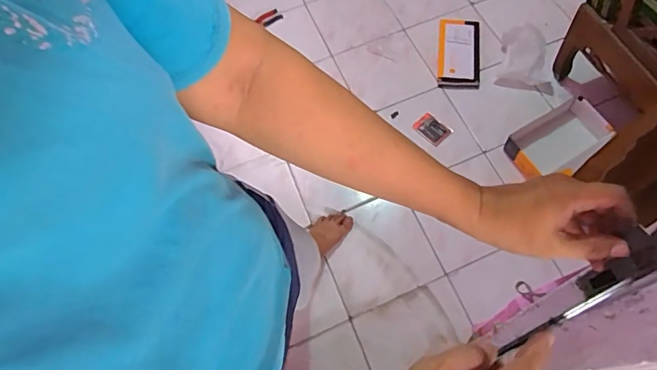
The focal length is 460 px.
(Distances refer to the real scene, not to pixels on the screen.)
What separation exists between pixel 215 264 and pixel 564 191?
282 millimetres

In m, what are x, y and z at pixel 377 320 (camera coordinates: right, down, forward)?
(0.141, 0.366, 1.278)

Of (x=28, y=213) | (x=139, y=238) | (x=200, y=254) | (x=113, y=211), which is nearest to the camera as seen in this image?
(x=28, y=213)

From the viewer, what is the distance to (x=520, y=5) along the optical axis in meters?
1.683

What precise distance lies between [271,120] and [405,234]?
106.1cm

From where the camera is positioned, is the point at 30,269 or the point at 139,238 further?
the point at 139,238

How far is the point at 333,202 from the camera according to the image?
1452mm

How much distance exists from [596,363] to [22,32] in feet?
1.877

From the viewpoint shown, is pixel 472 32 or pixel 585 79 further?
pixel 472 32

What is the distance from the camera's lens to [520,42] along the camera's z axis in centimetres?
154.5

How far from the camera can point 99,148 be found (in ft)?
0.748

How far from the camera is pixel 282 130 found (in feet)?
1.267

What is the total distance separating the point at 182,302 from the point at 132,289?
0.039m

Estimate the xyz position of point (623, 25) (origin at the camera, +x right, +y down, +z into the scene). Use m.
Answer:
(0.797, -0.429, 1.138)

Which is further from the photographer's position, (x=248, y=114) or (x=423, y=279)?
(x=423, y=279)

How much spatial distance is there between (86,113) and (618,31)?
136.1 centimetres

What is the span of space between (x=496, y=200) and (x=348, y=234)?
1030mm

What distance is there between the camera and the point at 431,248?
135.0 cm

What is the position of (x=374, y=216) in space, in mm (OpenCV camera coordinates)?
(148, 95, 1427)

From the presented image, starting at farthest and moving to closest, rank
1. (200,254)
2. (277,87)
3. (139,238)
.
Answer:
(277,87), (200,254), (139,238)

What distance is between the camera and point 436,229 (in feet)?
4.460

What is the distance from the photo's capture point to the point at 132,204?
259 millimetres

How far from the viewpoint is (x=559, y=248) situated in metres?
0.382
